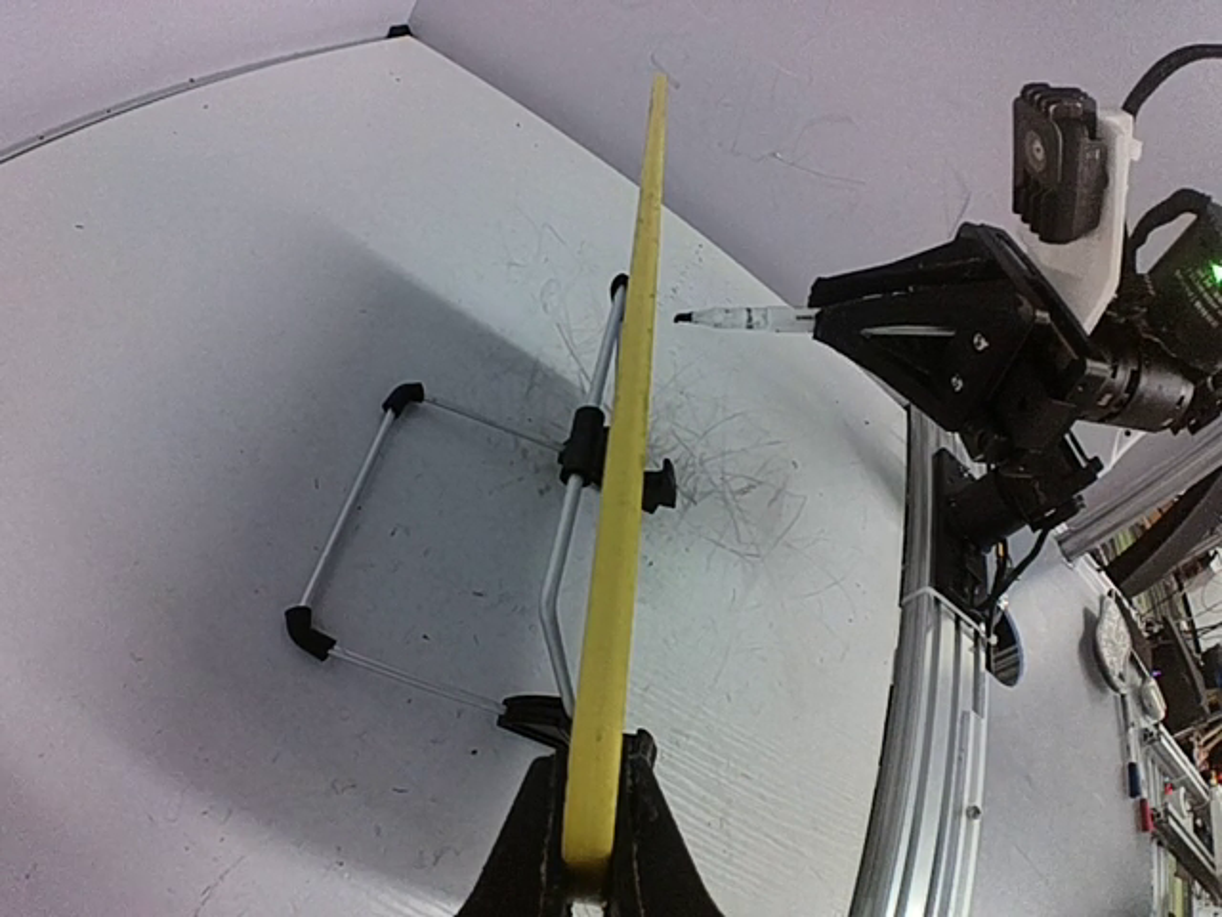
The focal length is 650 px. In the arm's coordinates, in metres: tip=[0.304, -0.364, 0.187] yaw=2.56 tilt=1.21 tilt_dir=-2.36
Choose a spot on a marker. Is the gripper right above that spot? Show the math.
Marker: pixel (783, 319)
Where the gripper would land: (379, 845)
Error right in the picture ~ 0.081 m
Error up in the picture ~ 0.166 m
Picture right, in the arm's axes = (cos(yaw), sin(yaw)) = (cos(2.56), sin(2.56)) = (-0.836, 0.549)
Picture up, in the arm's axes = (-sin(yaw), cos(yaw)) = (-0.549, -0.836)
Move = error right * picture right + error up * picture up = 0.081 * (-0.836, 0.549) + 0.166 * (-0.549, -0.836) = (-0.159, -0.094) m
New position = tip + move = (0.304, -0.364) + (-0.159, -0.094) = (0.145, -0.458) m
Distance to move = sqrt((-0.159)**2 + (-0.094)**2) = 0.185 m
Lined up (within 0.02 m)? 0.185 >= 0.02, so no
